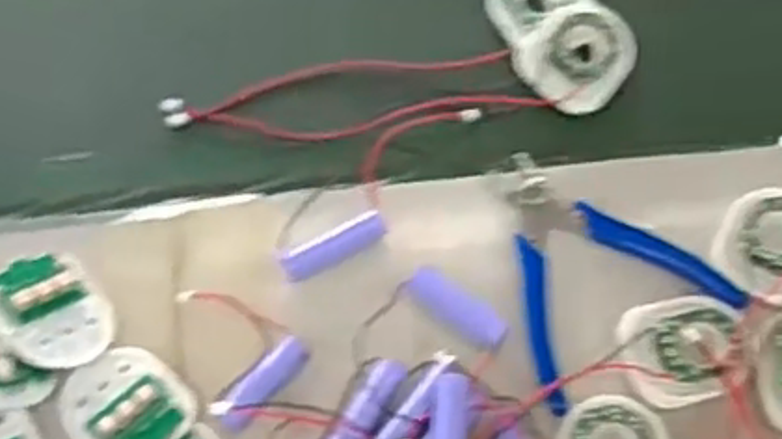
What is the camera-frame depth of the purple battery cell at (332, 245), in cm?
50.1
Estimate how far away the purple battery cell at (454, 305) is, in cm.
48.6
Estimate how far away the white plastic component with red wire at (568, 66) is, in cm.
55.1
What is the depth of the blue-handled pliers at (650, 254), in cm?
49.6
